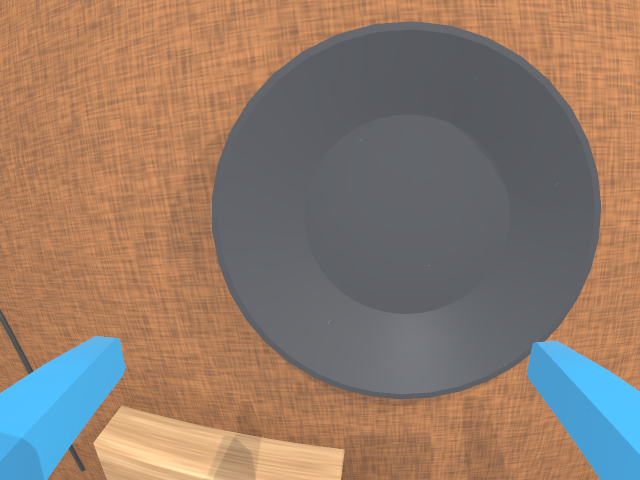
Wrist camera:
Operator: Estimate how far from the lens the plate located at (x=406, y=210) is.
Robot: around 176 millimeters
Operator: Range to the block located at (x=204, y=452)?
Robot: around 215 millimeters
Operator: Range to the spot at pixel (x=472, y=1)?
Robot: around 148 millimeters
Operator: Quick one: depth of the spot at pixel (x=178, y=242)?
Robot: around 199 millimeters
